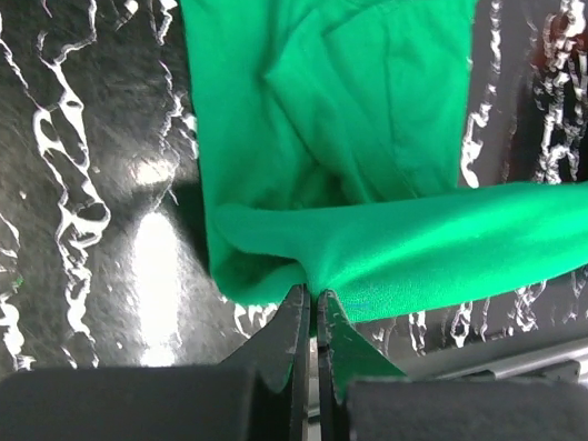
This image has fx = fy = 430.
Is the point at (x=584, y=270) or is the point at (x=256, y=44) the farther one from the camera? The point at (x=584, y=270).
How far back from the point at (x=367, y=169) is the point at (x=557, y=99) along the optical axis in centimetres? About 12.1 cm.
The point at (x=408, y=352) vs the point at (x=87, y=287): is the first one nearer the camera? No.
